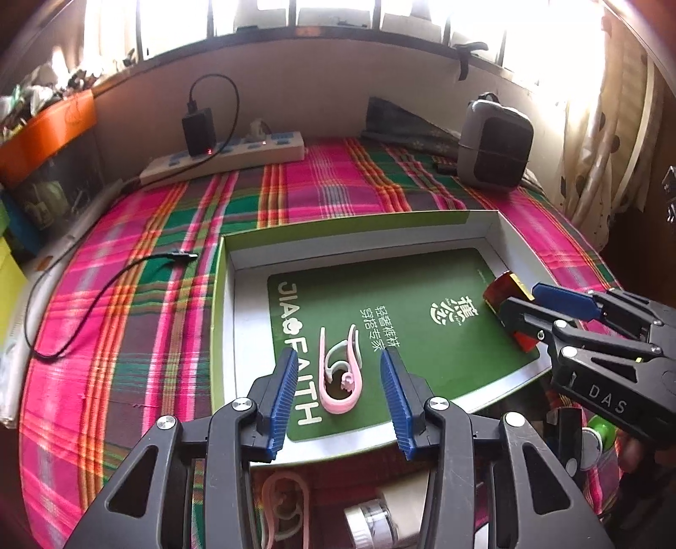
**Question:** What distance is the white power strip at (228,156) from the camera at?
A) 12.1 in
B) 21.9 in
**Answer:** A)

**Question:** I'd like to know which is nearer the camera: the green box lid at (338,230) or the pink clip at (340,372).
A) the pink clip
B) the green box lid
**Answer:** A)

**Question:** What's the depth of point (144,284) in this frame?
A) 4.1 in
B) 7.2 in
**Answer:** B)

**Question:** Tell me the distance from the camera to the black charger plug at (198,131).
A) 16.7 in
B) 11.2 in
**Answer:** B)

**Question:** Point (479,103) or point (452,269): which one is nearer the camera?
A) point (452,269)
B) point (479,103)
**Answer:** A)

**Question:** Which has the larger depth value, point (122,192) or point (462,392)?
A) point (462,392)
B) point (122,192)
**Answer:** B)

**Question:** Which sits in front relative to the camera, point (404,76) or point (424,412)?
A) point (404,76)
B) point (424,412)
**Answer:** B)

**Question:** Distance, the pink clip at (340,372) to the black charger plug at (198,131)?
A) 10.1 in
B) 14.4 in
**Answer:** B)

